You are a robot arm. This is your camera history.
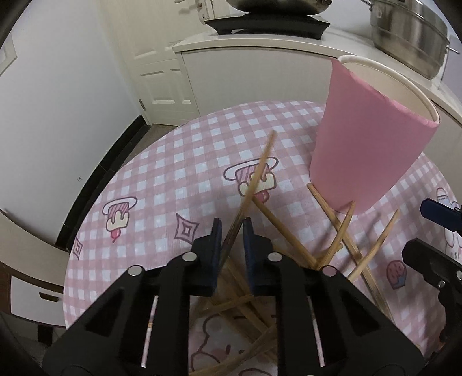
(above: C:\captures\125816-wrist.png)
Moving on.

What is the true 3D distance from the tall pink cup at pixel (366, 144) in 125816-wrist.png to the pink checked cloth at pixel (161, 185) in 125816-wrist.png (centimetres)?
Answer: about 18.1 centimetres
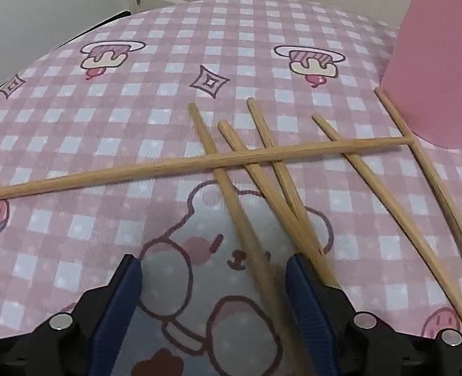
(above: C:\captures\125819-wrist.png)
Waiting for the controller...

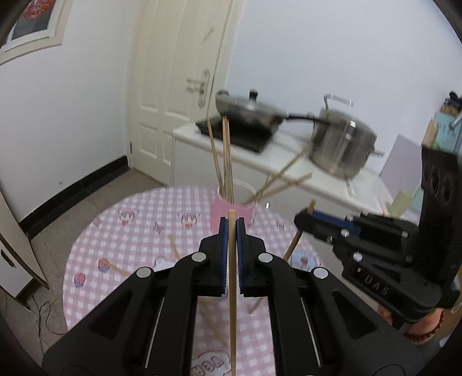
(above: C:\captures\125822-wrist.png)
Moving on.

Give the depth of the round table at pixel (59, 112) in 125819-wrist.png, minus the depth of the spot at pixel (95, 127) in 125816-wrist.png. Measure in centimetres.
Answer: -85.8 centimetres
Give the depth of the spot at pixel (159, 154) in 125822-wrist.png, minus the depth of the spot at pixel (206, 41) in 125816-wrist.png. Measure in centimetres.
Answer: 113.9 centimetres
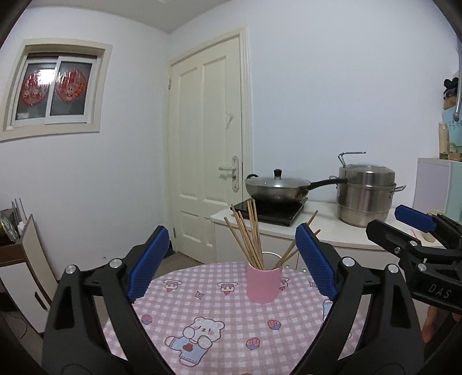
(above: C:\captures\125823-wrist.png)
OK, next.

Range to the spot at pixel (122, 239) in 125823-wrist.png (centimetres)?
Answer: about 135.4 centimetres
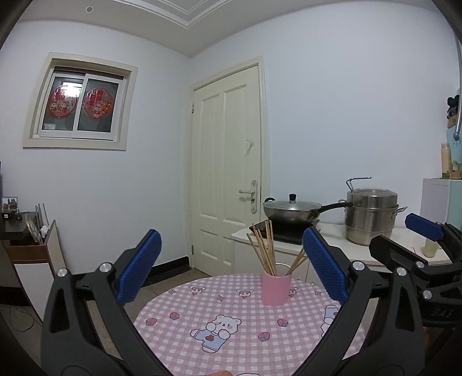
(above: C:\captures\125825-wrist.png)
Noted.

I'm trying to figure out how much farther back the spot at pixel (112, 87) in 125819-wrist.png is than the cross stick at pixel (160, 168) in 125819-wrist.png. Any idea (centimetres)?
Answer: about 3.8 centimetres
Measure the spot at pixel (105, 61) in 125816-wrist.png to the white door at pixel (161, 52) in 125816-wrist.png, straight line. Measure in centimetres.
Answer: about 54.4 centimetres
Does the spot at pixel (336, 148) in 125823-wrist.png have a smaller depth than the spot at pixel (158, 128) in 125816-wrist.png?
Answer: yes
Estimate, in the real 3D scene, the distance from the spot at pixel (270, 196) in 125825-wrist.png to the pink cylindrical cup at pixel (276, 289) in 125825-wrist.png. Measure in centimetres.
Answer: about 89.4 centimetres
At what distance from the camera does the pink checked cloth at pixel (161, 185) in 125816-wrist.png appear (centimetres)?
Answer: about 17.7 centimetres
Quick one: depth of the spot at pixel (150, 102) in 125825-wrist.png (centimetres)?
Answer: about 153.4 centimetres
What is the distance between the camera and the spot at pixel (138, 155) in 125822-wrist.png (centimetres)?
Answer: about 156.0 centimetres
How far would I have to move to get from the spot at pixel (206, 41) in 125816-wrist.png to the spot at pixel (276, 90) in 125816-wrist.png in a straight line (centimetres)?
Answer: about 19.0 centimetres
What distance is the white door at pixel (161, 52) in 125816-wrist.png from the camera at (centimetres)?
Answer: about 83.0 centimetres
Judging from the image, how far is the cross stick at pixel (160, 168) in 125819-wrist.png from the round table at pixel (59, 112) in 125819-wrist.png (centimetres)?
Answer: about 8.6 centimetres
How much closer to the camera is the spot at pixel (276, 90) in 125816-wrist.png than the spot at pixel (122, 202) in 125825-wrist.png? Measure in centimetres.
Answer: 101.7 centimetres
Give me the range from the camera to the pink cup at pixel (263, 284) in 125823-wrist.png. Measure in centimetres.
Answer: about 33.3 centimetres
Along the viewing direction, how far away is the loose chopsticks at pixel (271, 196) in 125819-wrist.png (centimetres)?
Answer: about 14.1 centimetres
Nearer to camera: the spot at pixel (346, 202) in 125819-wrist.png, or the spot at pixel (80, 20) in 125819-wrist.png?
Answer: the spot at pixel (346, 202) in 125819-wrist.png
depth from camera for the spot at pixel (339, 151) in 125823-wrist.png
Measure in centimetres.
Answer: about 85.8 centimetres
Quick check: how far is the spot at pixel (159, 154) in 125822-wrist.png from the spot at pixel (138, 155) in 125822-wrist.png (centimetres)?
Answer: about 31.5 centimetres
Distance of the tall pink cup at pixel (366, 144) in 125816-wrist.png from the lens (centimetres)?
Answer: about 7.7 centimetres
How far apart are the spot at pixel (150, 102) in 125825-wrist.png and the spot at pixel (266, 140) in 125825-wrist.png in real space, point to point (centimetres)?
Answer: about 120.8 centimetres
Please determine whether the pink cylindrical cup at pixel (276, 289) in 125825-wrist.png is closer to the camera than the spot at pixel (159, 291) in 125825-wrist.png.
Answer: yes
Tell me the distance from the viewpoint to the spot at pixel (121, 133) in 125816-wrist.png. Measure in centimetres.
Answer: about 129.1 centimetres
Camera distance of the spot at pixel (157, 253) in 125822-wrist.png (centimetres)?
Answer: about 30.8 centimetres
